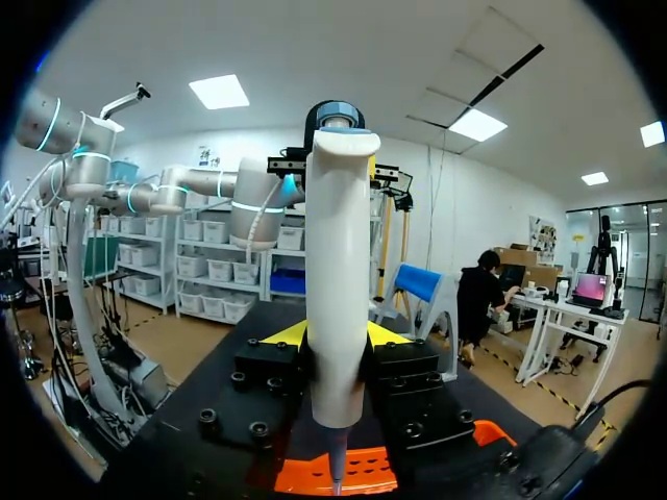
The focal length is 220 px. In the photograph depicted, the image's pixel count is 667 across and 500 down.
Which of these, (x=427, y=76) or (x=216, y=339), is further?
(x=216, y=339)

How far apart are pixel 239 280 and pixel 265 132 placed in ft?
6.597

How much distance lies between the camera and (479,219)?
2937mm

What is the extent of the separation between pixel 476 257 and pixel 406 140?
2070 millimetres

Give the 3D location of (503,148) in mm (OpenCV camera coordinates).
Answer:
(2415, -1399, 2304)

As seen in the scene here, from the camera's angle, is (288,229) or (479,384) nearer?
(479,384)

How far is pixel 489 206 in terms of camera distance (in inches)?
116.43

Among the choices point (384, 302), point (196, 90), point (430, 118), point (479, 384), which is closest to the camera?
point (479, 384)

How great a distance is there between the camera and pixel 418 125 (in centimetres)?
236.8

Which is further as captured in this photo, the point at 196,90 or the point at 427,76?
the point at 196,90

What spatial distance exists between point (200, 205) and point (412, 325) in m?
2.413

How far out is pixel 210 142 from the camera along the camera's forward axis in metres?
2.604

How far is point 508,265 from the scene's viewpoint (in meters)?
1.831

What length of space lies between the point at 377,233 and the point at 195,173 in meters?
2.017

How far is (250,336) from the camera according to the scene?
2.019 ft

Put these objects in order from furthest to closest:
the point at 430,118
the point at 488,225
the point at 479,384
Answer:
the point at 488,225
the point at 430,118
the point at 479,384

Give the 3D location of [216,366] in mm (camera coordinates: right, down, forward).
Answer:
(-296, 296, 414)

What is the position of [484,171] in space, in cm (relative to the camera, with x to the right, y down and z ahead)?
(244.5, -122.4, 295.5)

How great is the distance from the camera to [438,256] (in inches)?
112.58

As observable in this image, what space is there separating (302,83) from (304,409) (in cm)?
244.7

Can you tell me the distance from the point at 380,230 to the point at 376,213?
196 millimetres

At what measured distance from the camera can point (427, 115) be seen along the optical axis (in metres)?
2.088

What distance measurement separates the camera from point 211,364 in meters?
0.415
